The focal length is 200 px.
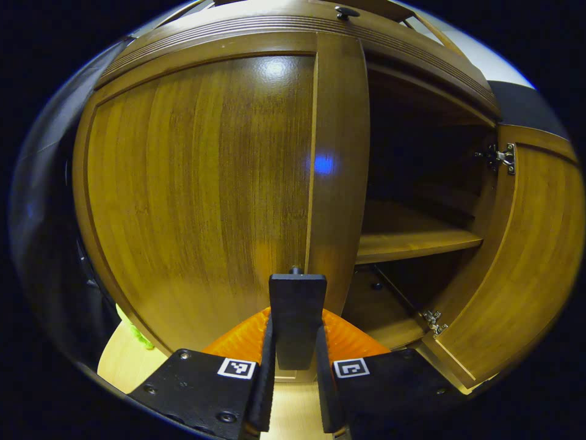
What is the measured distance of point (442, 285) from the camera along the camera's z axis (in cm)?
28.4

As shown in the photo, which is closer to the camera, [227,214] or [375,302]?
[227,214]

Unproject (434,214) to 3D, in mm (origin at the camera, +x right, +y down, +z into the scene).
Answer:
(272, -14, 304)

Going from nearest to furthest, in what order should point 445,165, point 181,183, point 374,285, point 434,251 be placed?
point 181,183
point 434,251
point 445,165
point 374,285

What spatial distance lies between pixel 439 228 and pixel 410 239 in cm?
9.1

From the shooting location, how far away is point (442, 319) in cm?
25.6

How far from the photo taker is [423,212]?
1.060ft

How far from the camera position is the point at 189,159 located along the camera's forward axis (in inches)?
3.79

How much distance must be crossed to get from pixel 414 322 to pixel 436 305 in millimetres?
88

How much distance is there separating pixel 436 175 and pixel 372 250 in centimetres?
26.5

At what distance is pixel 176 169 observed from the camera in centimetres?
9.8

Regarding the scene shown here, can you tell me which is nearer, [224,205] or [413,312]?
[224,205]

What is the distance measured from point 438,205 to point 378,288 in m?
0.325

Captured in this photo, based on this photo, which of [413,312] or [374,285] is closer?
[413,312]

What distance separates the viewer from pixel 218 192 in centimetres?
10.5

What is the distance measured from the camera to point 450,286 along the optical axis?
0.855 feet

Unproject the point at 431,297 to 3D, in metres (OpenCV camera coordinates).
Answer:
(0.297, 0.188, 0.312)

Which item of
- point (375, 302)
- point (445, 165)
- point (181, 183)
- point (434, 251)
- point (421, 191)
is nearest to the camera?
point (181, 183)

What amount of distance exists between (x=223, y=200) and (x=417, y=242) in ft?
0.664

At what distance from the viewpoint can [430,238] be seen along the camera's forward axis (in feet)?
0.662

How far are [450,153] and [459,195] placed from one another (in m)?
0.090

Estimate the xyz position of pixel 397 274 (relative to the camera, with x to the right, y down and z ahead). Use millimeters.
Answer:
(289, 171, 465)

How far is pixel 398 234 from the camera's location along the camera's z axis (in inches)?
8.45
